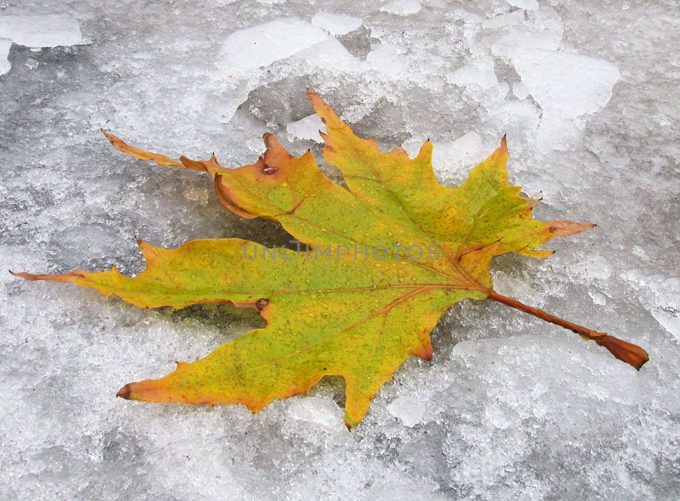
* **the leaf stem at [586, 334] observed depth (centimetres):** 27
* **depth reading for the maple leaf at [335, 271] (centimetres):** 28
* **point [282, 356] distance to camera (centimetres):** 27
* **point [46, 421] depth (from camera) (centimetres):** 28
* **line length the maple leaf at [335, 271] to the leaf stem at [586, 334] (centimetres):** 8
